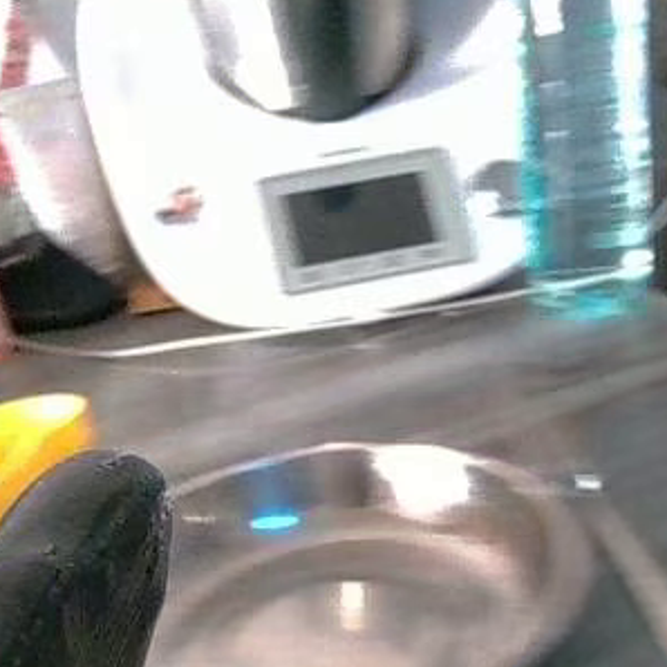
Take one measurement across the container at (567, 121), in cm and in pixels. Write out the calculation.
Real size ≈ 7.0 cm
Opposite edges: (524, 123), (647, 119)
Size in the image = √((647 - 524)² + (123 - 119)²) = 123 px
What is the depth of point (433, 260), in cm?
56.3
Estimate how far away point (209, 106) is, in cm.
58.2
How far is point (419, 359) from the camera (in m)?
0.52
